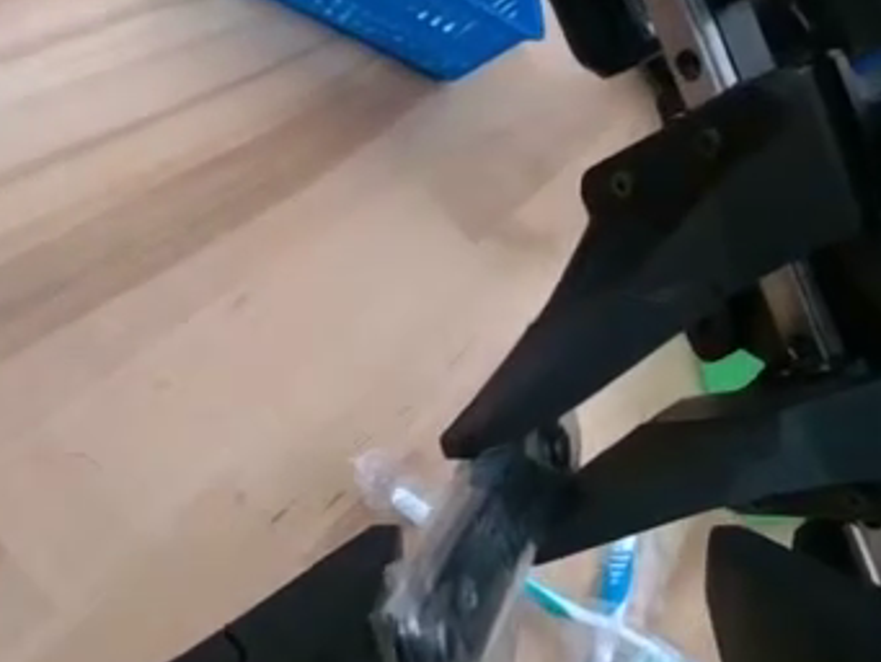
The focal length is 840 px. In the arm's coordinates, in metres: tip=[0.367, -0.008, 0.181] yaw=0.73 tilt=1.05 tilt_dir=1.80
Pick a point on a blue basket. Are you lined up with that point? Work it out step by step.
Blue basket: pixel (440, 6)
Where the gripper would land if it went straight down: (522, 584)
Offset right in the image: about 0.059 m (measured parallel to the ground, though from here the point appears left of the landing spot)
Offset up in the image: about 0.315 m
Image right, in the arm's axes = (cos(yaw), sin(yaw)) = (cos(0.73), sin(0.73)) = (0.745, 0.667)
Image up, in the arm's axes = (-sin(yaw), cos(yaw)) = (-0.667, 0.745)
Move = offset right * image right + offset up * image up = 0.059 * (0.745, 0.667) + 0.315 * (-0.667, 0.745) = (-0.166, 0.274) m
Target = tip + move = (0.367, -0.008) + (-0.166, 0.274) = (0.201, 0.266) m
Distance to move = sqrt((-0.166)^2 + 0.274^2) = 0.320 m
Lined up (within 0.02 m)? 0.320 >= 0.02, so no
